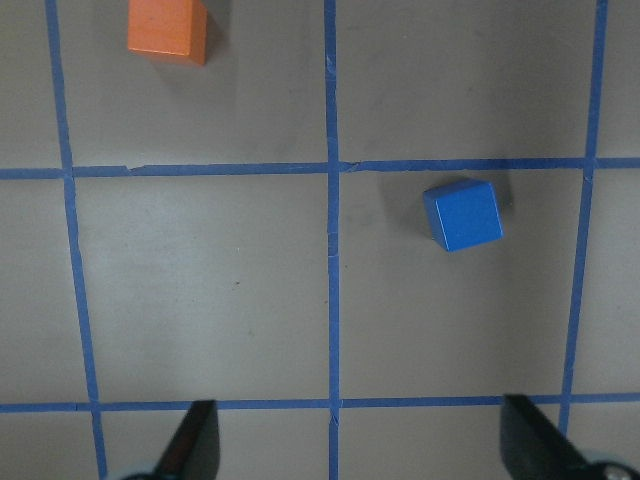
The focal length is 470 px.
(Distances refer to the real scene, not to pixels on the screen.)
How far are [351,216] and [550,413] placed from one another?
0.293 meters

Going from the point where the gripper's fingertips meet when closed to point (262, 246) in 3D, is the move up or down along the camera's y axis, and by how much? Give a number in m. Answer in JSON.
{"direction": "up", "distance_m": 0.051}

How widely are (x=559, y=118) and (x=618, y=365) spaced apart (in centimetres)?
25.7

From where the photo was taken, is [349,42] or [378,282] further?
[378,282]

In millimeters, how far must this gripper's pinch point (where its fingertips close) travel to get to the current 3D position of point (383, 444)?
365

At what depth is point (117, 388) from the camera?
0.472m

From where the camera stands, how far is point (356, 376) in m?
0.471

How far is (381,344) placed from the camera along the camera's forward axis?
1.523ft

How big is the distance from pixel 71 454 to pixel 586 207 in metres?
0.576

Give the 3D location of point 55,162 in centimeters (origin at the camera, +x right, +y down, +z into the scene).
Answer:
(-24.5, -7.1, 42.7)

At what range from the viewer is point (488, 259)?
0.447 meters

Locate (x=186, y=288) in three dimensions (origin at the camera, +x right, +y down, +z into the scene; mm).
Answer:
(-132, 47, 451)

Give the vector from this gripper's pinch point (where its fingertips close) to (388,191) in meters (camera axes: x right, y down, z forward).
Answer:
(0.050, -0.103, 0.274)

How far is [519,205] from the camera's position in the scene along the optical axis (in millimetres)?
437

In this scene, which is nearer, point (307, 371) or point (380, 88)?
point (380, 88)

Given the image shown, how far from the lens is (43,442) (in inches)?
19.05

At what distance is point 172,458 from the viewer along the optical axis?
0.112m

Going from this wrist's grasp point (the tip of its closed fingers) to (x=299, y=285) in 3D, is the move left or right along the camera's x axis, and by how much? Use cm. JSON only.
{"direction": "left", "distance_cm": 3.4}

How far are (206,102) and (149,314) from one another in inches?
8.30

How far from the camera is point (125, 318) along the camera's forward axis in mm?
457

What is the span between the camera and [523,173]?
431 millimetres

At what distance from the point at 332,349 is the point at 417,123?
0.762 ft

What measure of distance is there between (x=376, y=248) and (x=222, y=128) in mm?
181

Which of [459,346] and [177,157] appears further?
[459,346]

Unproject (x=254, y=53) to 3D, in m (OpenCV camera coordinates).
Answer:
(-0.060, -0.164, 0.410)
